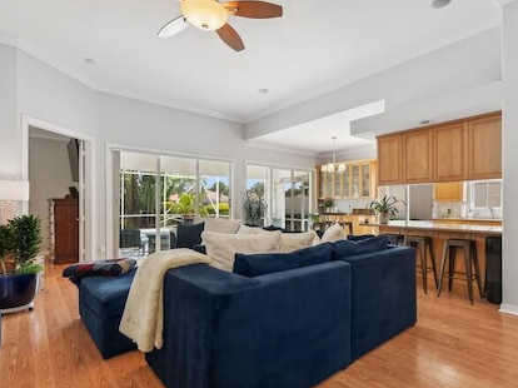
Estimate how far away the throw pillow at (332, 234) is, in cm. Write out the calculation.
Endpoints: (321, 238), (346, 233)
True size ≈ 23.6 cm
Size in pixels = sqrt((346 - 321)^2 + (238 - 233)^2) = 25 px
Focal length ≈ 320 px
Depth = focal length * true size / size in pixels = 320 * 23.6 / 25 = 302.1 cm
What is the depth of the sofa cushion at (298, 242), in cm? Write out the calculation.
Endpoints: (278, 243), (320, 240)
True size ≈ 33.3 cm
Size in pixels = sqrt((320 - 278)^2 + (243 - 240)^2) = 42 px
Depth = focal length * true size / size in pixels = 320 * 33.3 / 42 = 253.7 cm
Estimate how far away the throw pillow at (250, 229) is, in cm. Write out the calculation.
Endpoints: (237, 229), (265, 230)
True size ≈ 36.3 cm
Size in pixels = sqrt((265 - 237)^2 + (230 - 229)^2) = 28 px
Depth = focal length * true size / size in pixels = 320 * 36.3 / 28 = 414.9 cm
